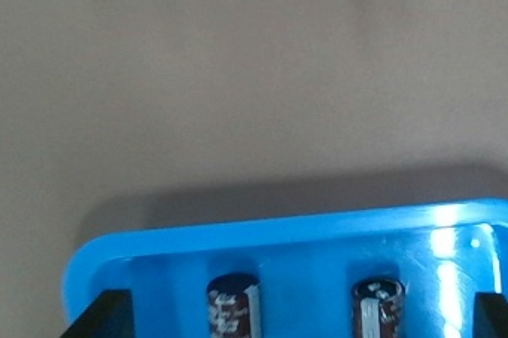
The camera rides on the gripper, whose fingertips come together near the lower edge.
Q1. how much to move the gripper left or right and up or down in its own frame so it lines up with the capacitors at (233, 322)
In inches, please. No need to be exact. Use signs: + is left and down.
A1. [2, 3]

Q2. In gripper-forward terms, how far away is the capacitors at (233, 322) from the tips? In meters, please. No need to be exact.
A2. 0.14

